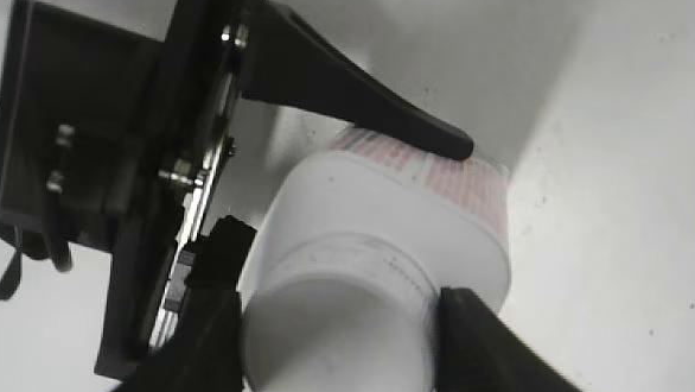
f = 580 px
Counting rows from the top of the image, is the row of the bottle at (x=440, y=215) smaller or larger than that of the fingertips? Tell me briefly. The row number is smaller for the bottle at (x=440, y=215).
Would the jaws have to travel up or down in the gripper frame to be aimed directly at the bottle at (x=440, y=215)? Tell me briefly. Move the gripper up.
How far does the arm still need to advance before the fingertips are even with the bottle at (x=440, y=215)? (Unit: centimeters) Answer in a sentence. The approach depth from the fingertips to the bottle at (x=440, y=215) is about 0.9 cm.
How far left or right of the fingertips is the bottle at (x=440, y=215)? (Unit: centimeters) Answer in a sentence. The lateral shift required before the jaws line up with the bottle at (x=440, y=215) is 2.1 cm right.
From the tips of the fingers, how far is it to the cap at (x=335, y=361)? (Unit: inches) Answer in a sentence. The cap at (x=335, y=361) is located 0.7 in from the end effector's fingertips.
